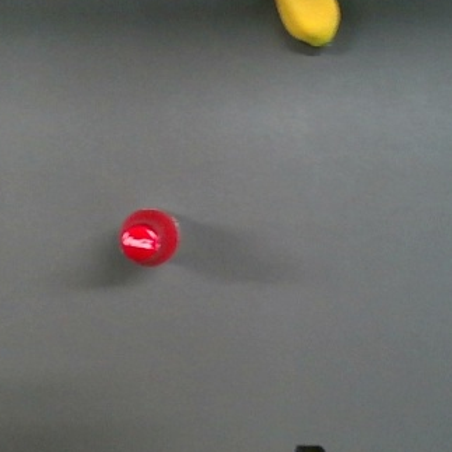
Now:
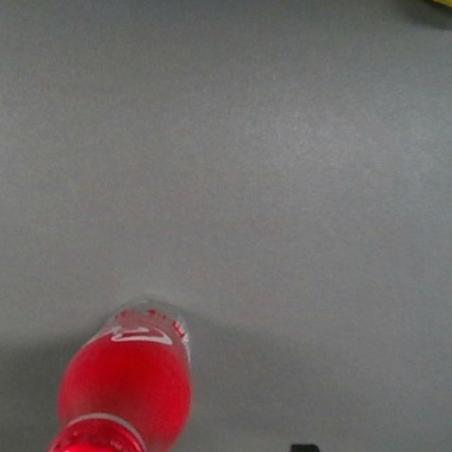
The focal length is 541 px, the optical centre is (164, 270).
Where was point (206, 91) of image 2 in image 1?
[183, 94]
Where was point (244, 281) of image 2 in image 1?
[207, 197]
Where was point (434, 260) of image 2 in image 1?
[310, 182]
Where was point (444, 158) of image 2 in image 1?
[314, 126]
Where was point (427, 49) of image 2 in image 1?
[303, 66]
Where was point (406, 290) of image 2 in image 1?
[296, 199]
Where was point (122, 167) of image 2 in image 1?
[139, 136]
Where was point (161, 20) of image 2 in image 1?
[157, 55]
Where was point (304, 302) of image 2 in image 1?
[240, 208]
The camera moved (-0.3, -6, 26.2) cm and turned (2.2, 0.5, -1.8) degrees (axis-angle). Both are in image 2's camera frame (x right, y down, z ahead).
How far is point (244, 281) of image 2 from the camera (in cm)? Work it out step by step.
Same point in image 1: (207, 197)
Lens distortion: small
Without the rotation = (207, 197) rotated by (-2.2, -0.5, 1.8) degrees = (204, 219)
Shift in y = 219 - 281 = -62 px
Pixels from centre = 219 - 270 = -51 px
Depth = (focal length × move down - pixels from centre × move ahead) / shift = (541 × (-6) - (-51) × 26.2) / (-62) = (-3246 - (-1336.2)) / (-62) = -1909.8 / (-62) = 30.8 cm
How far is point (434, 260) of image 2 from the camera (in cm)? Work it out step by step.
Same point in image 1: (310, 182)
Lens distortion: small
Without the rotation = (310, 182) rotated by (-2.2, -0.5, 1.8) degrees = (307, 208)
Shift in x = 307 - 434 = -127 px
Pixels from centre = 307 - 164 = 143 px
Depth = (focal length × move right - pixels from centre × move ahead) / shift = (541 × (-0.3) - 143 × 26.2) / (-127) = (-162.3 - 3746.6) / (-127) = -3908.9 / (-127) = 30.8 cm
